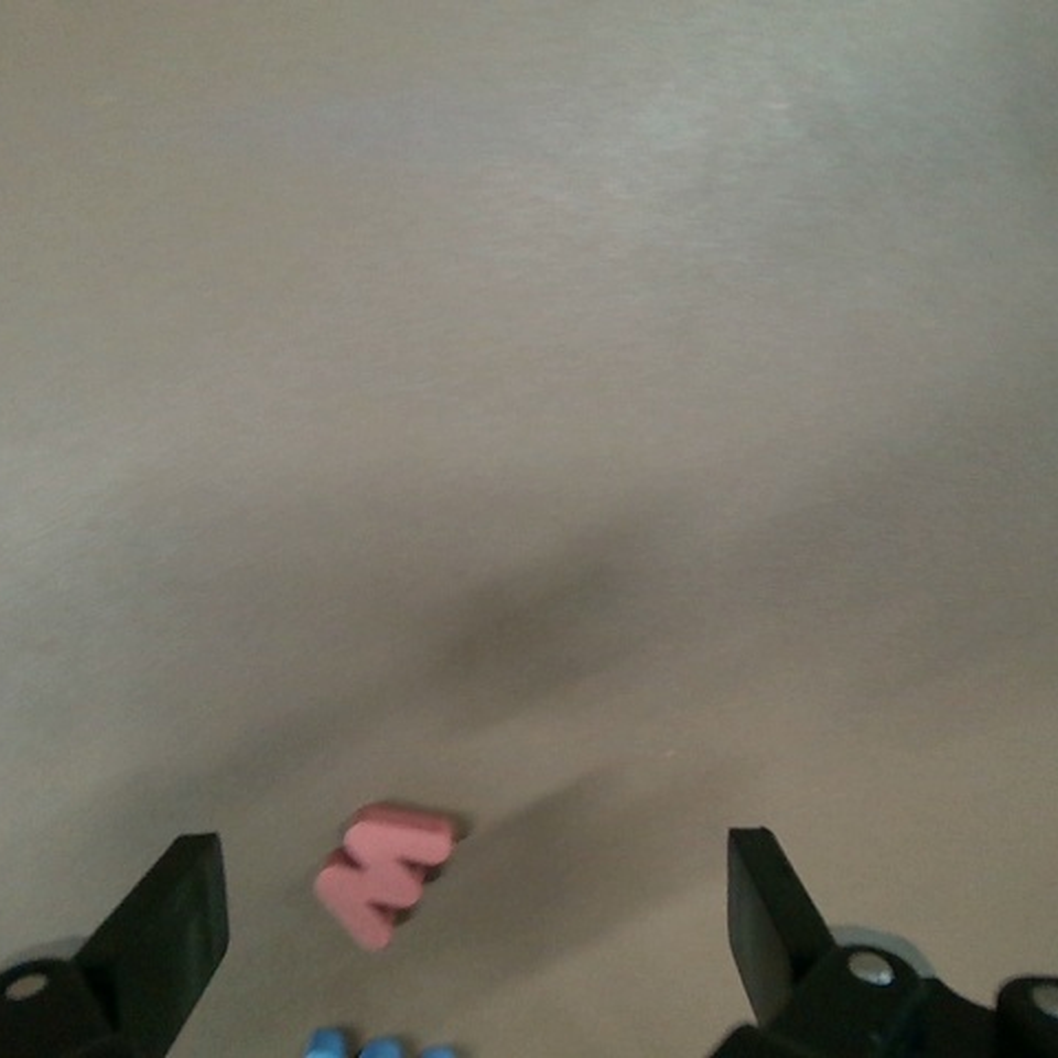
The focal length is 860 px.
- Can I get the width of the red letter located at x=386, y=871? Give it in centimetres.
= 2.4
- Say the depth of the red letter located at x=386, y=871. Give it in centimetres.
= 20.7
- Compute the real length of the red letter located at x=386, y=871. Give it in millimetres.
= 35
